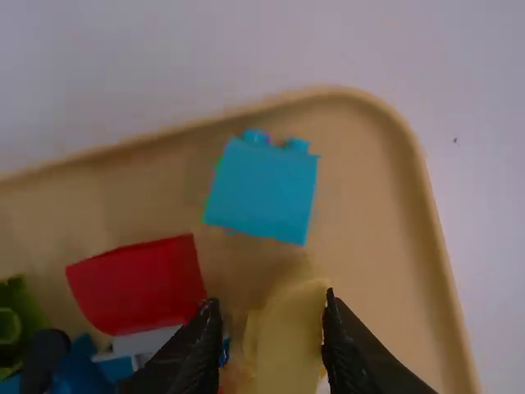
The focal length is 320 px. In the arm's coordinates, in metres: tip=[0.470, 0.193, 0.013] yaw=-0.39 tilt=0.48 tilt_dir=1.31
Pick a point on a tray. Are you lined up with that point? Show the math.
Tray: pixel (70, 209)
Going straight down, the gripper lands at: (271, 314)
Error right in the image ≈ -0.083 m
Error up in the image ≈ 0.032 m
Image right, in the arm's axes = (cos(yaw), sin(yaw)) = (cos(-0.39), sin(-0.39)) = (0.925, -0.380)
Image up, in the arm's axes = (-sin(yaw), cos(yaw)) = (0.380, 0.925)
Move = error right · image right + error up · image up = -0.083 · (0.925, -0.380) + 0.032 · (0.380, 0.925) = (-0.065, 0.061) m
Goal = tip + move = (0.470, 0.193) + (-0.065, 0.061) = (0.405, 0.254) m
Length of the move = √((-0.065)² + 0.061²) = 0.089 m
Lined up (within 0.02 m)? 0.089 ≥ 0.02, so no
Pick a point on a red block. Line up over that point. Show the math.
Red block: pixel (137, 287)
Going straight down, the gripper lands at: (271, 314)
Error right in the image ≈ -0.045 m
Error up in the image ≈ 0.006 m
Image right, in the arm's axes = (cos(yaw), sin(yaw)) = (cos(-0.39), sin(-0.39)) = (0.925, -0.380)
Image up, in the arm's axes = (-sin(yaw), cos(yaw)) = (0.380, 0.925)
Move = error right · image right + error up · image up = -0.045 · (0.925, -0.380) + 0.006 · (0.380, 0.925) = (-0.039, 0.023) m
Goal = tip + move = (0.470, 0.193) + (-0.039, 0.023) = (0.431, 0.216) m
Length of the move = √((-0.039)² + 0.023²) = 0.045 m
Lined up before moving (within 0.02 m)? 0.045 ≥ 0.02, so no
